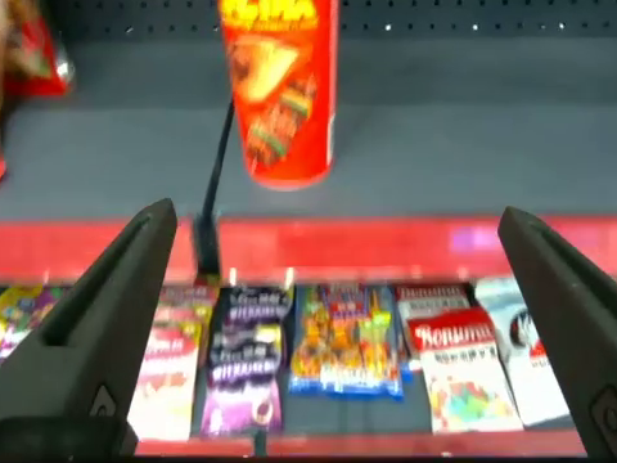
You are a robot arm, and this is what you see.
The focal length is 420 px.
(1) Camera distance of the candy packets at 347,341? Use cm. Just the number.
Solution: 63
(2) So how far is the candy packets at 347,341 from point 446,336? Use cm. Just the number.
Solution: 15
(3) Is the gap between the camera and point 522,371 smaller than 100 centimeters? (yes/no)
Solution: yes
(4) Which of these two is further from the camera: point 498,310, point 95,373?
Solution: point 498,310
(5) Is point 295,219 at a shallower depth than point 446,336? (yes/no)
Solution: yes
